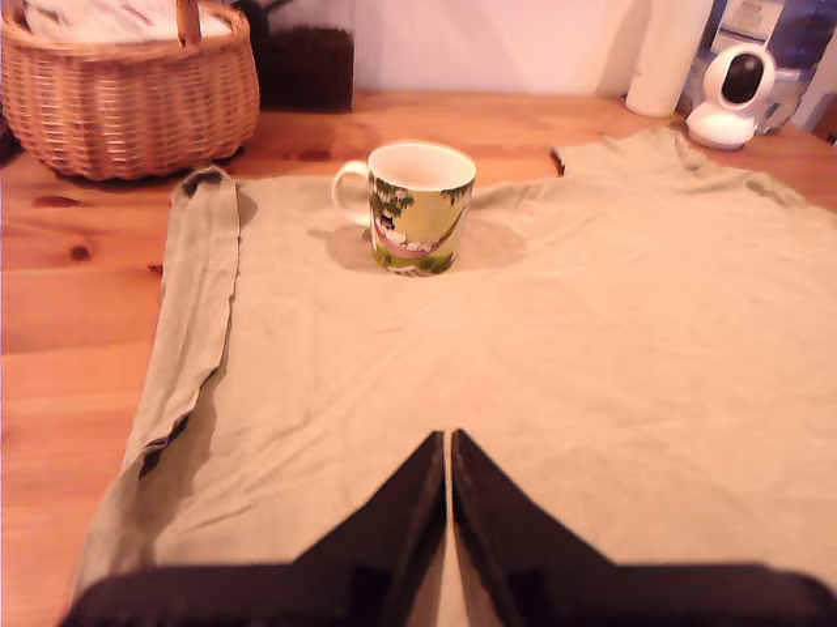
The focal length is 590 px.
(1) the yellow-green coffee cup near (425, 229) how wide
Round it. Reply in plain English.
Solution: The physical width of the yellow-green coffee cup near (425, 229) comes out to 11cm.
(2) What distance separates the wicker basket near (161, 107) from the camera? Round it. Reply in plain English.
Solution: Measured from the camera, the wicker basket near (161, 107) is 50cm away.
